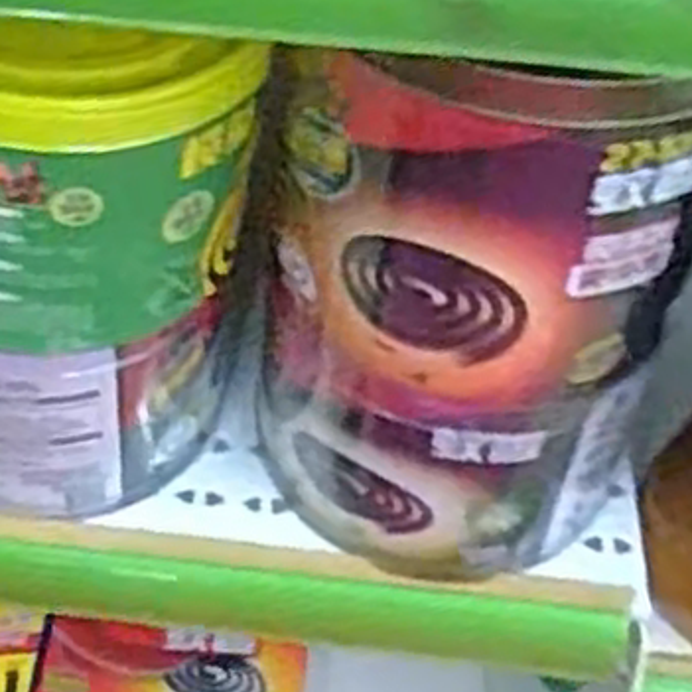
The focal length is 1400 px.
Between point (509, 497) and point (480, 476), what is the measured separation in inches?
0.69

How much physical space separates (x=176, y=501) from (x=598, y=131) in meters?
0.239

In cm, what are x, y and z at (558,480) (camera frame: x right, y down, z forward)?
(6.9, 4.4, 48.3)

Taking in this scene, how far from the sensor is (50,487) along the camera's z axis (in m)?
0.496

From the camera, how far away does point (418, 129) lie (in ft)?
1.191

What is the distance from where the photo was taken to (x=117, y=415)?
0.474 meters

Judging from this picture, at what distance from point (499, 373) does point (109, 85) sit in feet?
0.469

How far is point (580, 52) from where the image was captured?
31.1 cm

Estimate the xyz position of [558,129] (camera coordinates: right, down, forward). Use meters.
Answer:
(0.053, -0.054, 0.357)

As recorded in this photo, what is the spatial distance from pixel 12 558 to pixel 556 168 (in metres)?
0.252

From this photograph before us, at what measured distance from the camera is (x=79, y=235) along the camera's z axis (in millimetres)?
399

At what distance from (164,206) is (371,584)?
0.174 m

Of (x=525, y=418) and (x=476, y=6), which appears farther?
(x=525, y=418)

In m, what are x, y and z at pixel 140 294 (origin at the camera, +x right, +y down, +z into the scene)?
(-0.063, -0.016, 0.429)

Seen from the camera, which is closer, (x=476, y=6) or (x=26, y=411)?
(x=476, y=6)

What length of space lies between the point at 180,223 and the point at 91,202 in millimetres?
37

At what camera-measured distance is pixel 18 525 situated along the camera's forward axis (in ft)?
1.651

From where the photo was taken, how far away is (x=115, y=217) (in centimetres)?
39.8

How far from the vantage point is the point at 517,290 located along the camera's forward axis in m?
0.401

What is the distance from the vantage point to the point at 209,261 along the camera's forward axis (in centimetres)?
45.2
